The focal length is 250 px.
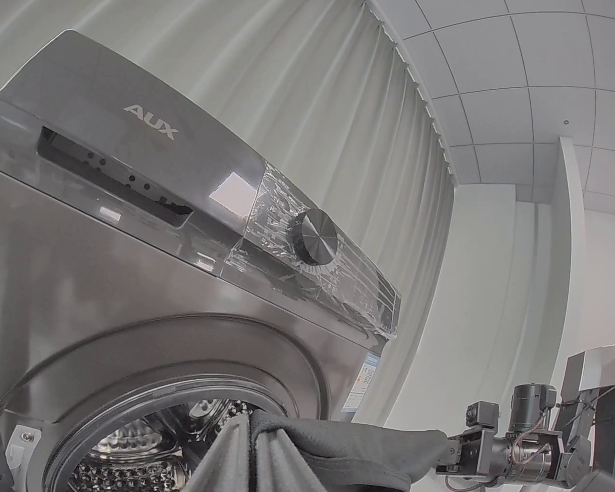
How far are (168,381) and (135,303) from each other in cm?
8.1

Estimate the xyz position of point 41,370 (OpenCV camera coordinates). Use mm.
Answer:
(-182, 83, 95)

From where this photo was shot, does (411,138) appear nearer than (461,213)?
Yes

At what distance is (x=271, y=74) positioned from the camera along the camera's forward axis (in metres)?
0.83

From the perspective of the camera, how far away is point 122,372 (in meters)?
0.14

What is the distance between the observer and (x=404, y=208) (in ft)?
5.58

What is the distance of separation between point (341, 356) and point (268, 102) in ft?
2.77

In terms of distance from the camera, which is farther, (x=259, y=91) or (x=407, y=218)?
(x=407, y=218)

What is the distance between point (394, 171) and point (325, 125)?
0.69 m

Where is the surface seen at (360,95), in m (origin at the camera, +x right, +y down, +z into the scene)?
(0.310, -0.800, 1.274)

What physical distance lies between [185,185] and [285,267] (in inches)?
4.62

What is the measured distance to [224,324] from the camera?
0.682 ft

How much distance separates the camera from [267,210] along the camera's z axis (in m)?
0.22

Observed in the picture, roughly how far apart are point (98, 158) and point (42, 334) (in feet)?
0.41

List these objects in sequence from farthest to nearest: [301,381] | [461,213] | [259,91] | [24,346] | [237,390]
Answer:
[461,213] > [259,91] > [301,381] > [237,390] > [24,346]

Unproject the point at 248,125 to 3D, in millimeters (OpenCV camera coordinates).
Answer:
(-175, -402, 776)

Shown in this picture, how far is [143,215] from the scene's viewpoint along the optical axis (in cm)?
14.8

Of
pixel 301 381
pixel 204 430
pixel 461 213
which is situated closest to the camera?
pixel 301 381

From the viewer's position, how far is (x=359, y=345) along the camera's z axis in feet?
1.21

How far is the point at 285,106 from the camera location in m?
0.89

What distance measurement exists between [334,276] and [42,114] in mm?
302

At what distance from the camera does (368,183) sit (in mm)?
1324

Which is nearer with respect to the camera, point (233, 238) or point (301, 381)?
point (233, 238)
